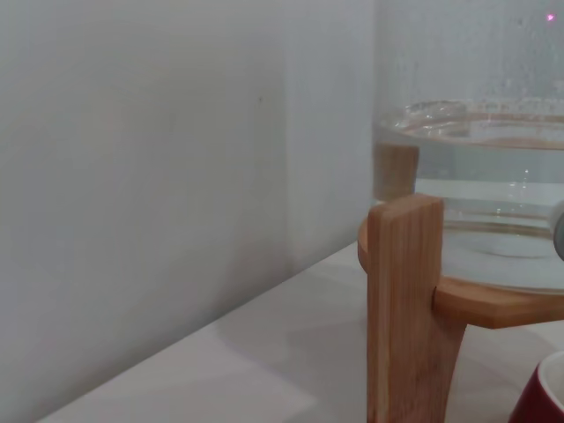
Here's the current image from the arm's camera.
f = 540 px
Query: Does the camera see pixel (176, 367) from a shorter distance than pixel (341, 144)?
Result: yes
Query: How far does the camera sit from pixel (402, 192)?
Result: 254mm
Query: How far away does pixel (504, 125) sit from the point where this was shot?
Result: 242mm
Query: Work out how much farther pixel (205, 113) lies from the camera than pixel (515, 241) does.
Result: 147mm
Query: How far is pixel (342, 226) from where the picture was taken?
Result: 541mm
